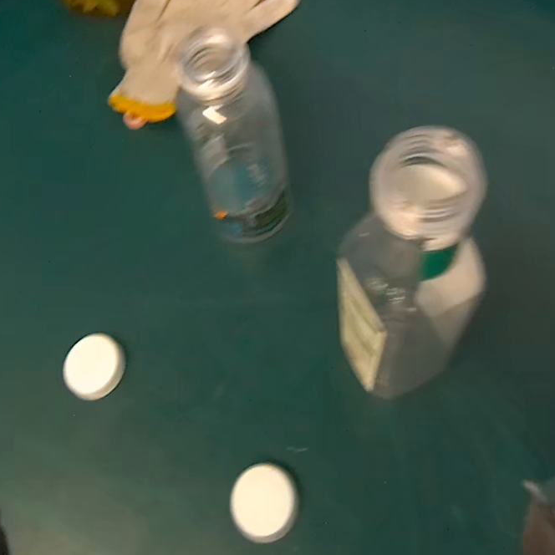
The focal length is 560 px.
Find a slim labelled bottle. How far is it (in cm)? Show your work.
Location: (409, 255)
Endpoints: (337, 261), (481, 263)
Span in pixels = sqrt((481 - 337)**2 + (263 - 261)**2) = 144 px
Actual span ~ 7.0 cm
Depth = focal length * actual span / span in pixels = 560 * 7.0 / 144 = 27.2 cm
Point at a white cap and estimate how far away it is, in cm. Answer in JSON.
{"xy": [91, 370], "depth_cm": 40.9}
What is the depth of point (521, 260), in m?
0.413
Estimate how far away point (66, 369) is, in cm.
41.2
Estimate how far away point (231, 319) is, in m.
0.418
